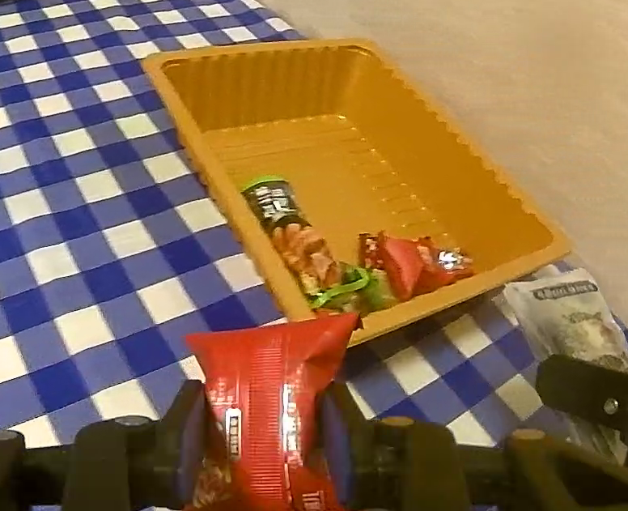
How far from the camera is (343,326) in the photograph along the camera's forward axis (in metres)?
0.16

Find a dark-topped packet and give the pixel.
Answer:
(283, 230)

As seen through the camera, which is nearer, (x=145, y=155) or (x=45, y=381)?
(x=45, y=381)

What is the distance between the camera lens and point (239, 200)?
340 mm

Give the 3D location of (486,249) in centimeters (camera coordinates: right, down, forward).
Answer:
(12.9, -0.5, 43.7)

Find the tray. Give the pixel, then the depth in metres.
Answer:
[485,173], 0.431 metres

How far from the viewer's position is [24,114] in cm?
44.6

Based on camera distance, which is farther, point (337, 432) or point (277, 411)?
point (277, 411)

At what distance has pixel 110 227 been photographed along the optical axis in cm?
39.0

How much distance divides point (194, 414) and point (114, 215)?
303mm

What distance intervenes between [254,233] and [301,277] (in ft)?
0.18

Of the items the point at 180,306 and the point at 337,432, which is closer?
the point at 337,432

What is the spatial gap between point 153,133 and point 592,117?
34.6cm

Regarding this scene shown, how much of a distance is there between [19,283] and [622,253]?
17.20 inches

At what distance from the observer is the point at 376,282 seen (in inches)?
14.82

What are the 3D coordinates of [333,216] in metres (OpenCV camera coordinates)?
(0.014, -0.029, 0.447)

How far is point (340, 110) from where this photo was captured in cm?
53.6

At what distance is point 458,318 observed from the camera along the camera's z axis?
0.41 metres

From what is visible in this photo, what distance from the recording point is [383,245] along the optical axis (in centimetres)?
37.4

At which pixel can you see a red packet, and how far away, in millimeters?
(274, 432), 140 millimeters
